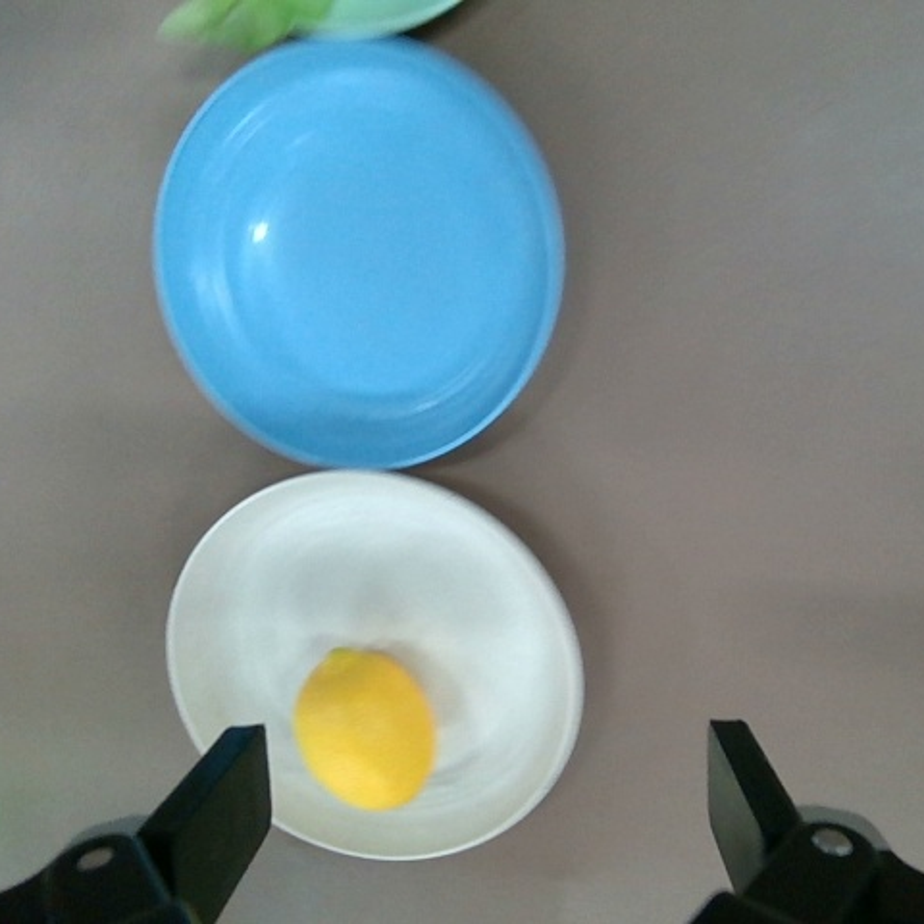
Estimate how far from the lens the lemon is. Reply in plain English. 36.7 cm, roughly.
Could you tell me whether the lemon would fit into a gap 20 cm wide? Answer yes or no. Yes
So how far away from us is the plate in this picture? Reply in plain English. Its depth is about 39.2 cm.
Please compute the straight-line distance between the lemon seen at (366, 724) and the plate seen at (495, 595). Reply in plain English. 9.0 cm or so.
